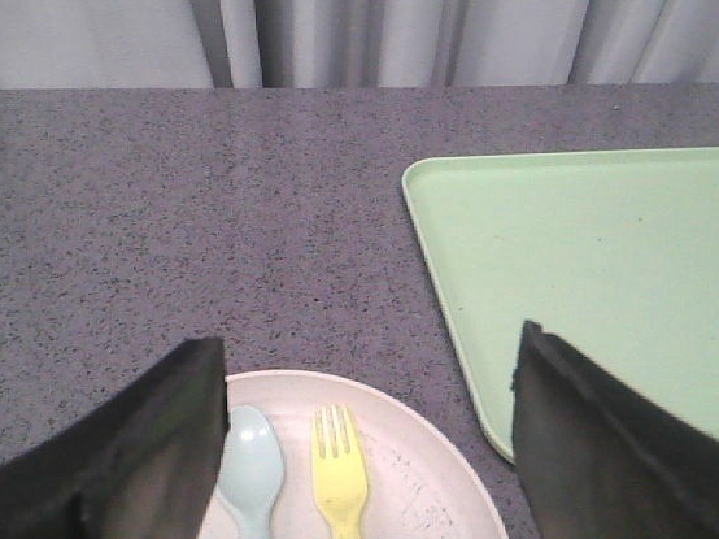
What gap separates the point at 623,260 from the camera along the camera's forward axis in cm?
43.4

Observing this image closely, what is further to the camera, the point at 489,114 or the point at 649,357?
the point at 489,114

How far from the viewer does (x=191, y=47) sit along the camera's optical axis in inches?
21.95

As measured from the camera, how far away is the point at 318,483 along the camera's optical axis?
1.022 ft

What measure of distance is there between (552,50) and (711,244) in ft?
0.856

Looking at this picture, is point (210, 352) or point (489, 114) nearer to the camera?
point (210, 352)

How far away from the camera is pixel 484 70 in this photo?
62.6 centimetres

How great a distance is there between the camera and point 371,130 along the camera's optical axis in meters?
0.548

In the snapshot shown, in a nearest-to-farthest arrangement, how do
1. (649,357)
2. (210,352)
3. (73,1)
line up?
(210,352) < (649,357) < (73,1)

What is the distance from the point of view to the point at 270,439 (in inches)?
12.59

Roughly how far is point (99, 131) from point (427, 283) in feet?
0.989

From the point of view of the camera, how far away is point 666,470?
0.237ft

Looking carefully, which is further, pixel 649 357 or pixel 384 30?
pixel 384 30

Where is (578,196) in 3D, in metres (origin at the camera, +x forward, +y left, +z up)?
(0.487, -0.169, 0.056)

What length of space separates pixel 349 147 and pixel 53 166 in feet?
0.745

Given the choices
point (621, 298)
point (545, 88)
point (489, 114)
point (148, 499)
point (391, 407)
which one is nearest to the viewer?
point (148, 499)

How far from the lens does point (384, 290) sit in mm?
409

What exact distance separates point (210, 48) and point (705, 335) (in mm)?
459

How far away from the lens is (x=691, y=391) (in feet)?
1.178

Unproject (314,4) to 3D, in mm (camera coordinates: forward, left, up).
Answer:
(545, 39, 231)

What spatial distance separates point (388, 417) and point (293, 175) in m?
0.234

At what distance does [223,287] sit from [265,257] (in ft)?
0.119

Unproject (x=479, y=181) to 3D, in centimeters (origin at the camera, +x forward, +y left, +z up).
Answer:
(49.6, -9.5, 6.9)
